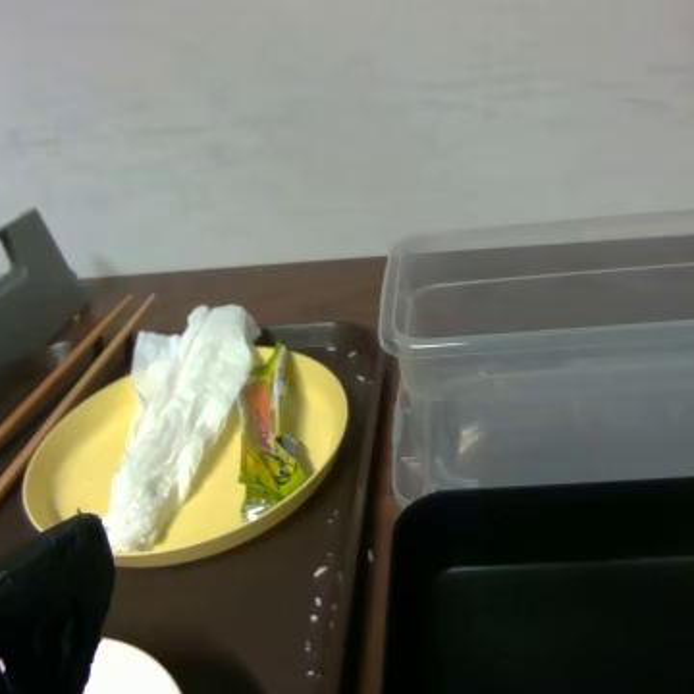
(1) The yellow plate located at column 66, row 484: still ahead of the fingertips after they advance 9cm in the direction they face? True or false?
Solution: True
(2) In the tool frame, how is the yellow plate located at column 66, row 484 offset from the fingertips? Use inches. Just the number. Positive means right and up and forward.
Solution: [-7.9, -5.9, 8.6]
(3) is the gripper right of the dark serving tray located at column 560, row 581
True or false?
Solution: False
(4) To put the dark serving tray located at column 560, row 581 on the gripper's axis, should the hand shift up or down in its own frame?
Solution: down
